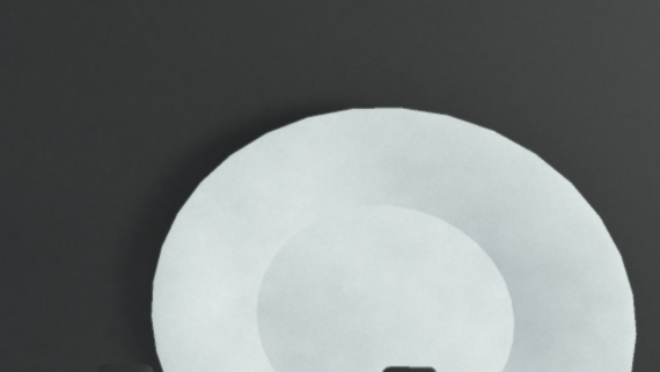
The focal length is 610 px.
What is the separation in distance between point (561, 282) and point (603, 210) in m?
0.028

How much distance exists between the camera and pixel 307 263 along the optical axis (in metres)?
0.220

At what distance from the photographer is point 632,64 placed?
18.9 cm

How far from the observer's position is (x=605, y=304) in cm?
20.0

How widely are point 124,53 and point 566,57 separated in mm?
145

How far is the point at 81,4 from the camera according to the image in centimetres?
20.4

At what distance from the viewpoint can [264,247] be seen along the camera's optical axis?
217 millimetres

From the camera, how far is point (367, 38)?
0.644ft

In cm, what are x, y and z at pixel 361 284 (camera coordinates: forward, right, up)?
(22.0, 1.1, -3.5)

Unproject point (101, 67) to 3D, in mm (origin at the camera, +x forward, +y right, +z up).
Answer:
(210, -80, 41)

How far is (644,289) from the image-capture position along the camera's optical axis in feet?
0.696

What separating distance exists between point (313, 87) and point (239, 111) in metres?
0.027

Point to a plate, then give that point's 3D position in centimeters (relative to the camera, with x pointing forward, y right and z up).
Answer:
(390, 263), at (21.6, 2.1, -2.7)

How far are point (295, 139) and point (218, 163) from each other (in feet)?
0.121

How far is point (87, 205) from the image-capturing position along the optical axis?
228mm
